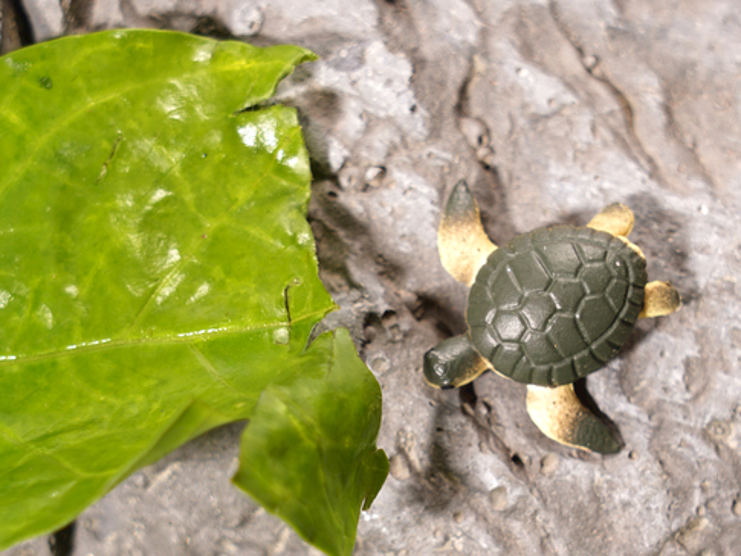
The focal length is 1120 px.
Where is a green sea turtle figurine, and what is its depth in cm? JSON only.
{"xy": [546, 312], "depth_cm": 13.5}
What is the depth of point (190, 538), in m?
0.15
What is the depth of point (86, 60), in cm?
11.7
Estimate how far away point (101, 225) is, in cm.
11.7
